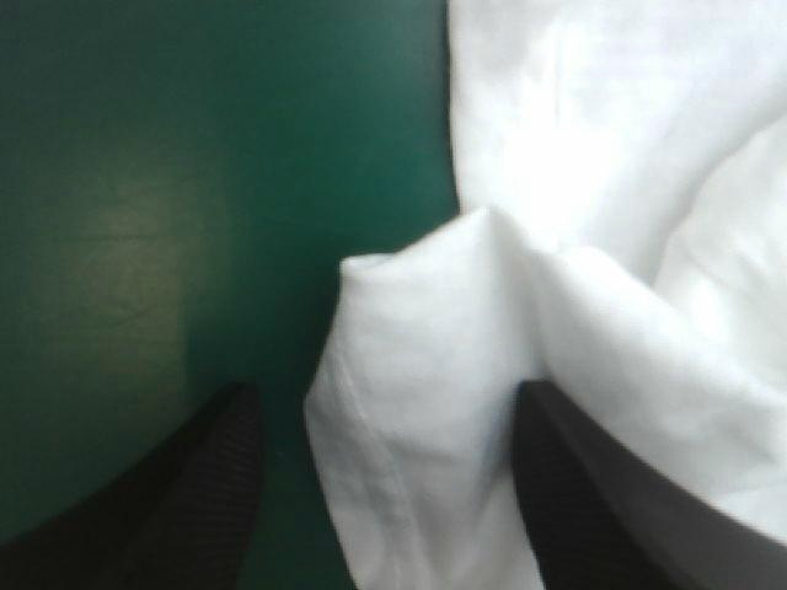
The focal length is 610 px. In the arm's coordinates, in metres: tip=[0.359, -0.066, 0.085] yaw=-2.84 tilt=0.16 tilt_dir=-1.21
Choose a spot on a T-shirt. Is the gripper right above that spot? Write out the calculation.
T-shirt: at (418, 333)
Going straight down, the gripper lands at: (396, 424)
Gap right in the picture: about 0.004 m
Gap up in the picture: about 0.021 m
Picture right, in the arm's axes = (cos(yaw), sin(yaw)) = (cos(-2.84), sin(-2.84)) = (-0.955, -0.297)
Picture up, in the arm's axes = (-sin(yaw), cos(yaw)) = (0.297, -0.955)
Move = gap right * picture right + gap up * picture up = 0.004 * (-0.955, -0.297) + 0.021 * (0.297, -0.955) = (0.002, -0.021) m
Goal = tip + move = (0.359, -0.066) + (0.002, -0.021) = (0.361, -0.087) m
Distance to move = sqrt(0.002^2 + (-0.021)^2) = 0.021 m
Lined up (within 0.02 m)? 0.021 >= 0.02, so no
